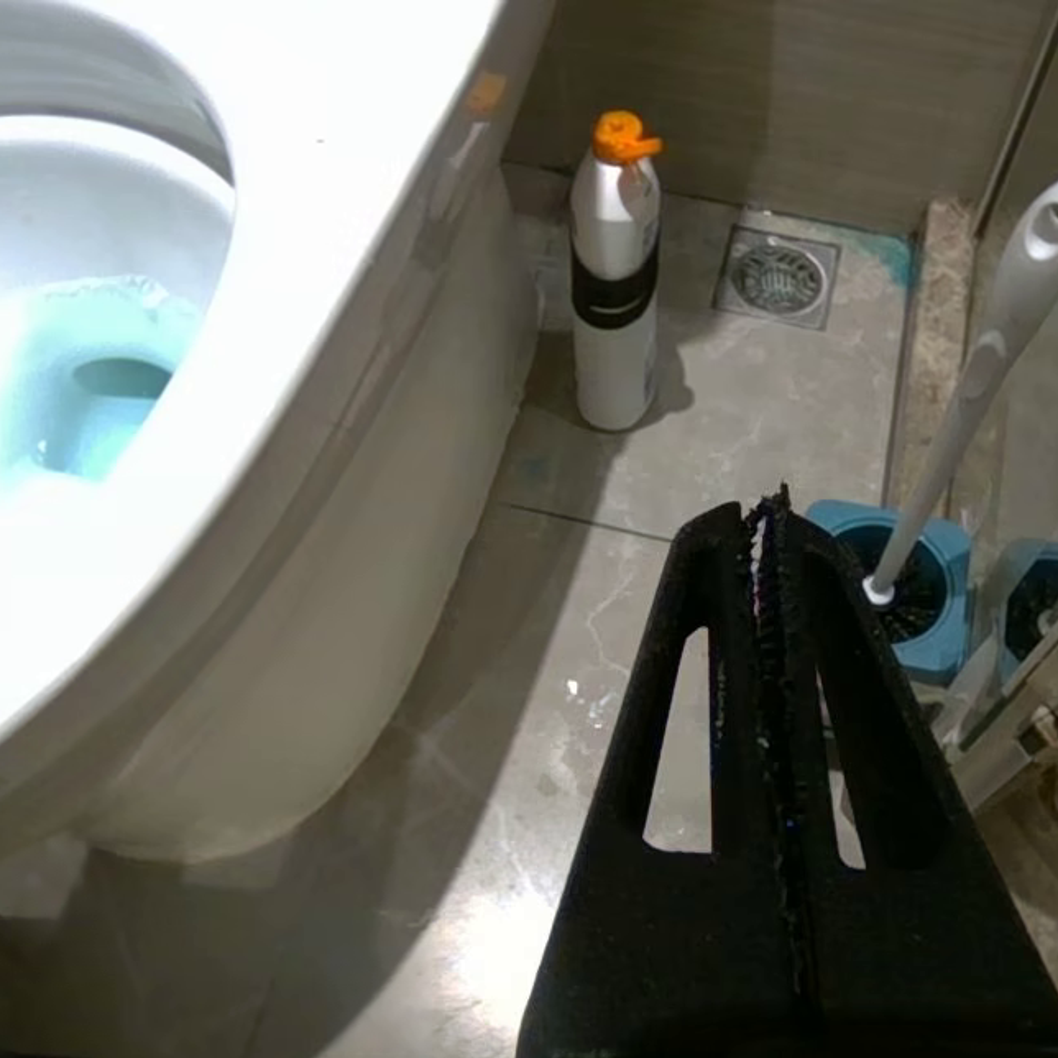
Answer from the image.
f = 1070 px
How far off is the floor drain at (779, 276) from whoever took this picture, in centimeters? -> 92.7
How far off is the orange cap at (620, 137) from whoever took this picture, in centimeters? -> 62.5
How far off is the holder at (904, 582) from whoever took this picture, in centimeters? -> 60.6
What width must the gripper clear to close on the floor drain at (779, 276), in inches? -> 3.8
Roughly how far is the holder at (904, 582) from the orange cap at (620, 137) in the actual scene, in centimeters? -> 31.0
